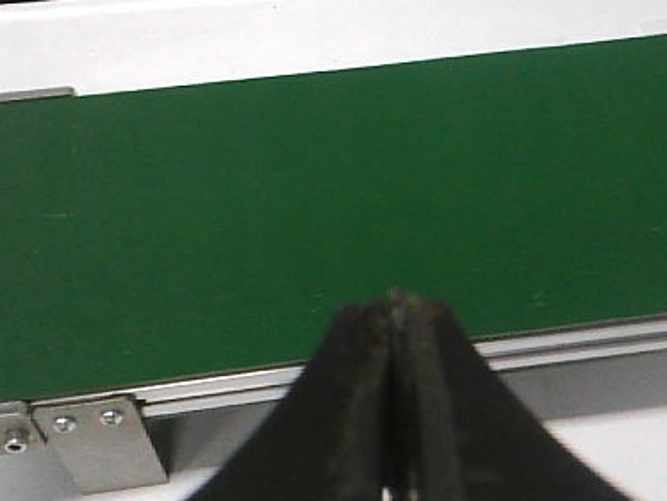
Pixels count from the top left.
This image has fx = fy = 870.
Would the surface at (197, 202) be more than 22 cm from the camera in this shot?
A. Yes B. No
A
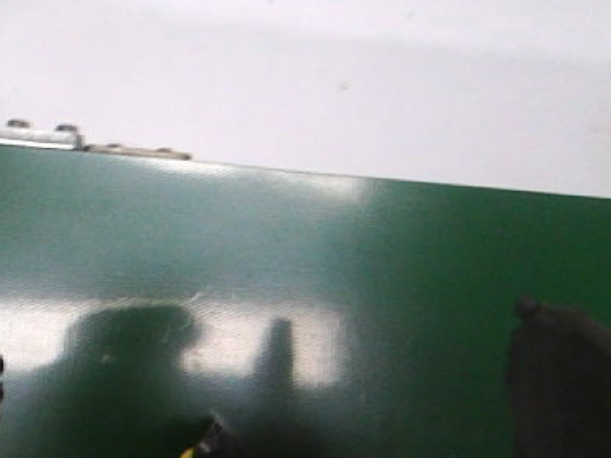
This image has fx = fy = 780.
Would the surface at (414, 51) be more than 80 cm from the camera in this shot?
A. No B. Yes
A
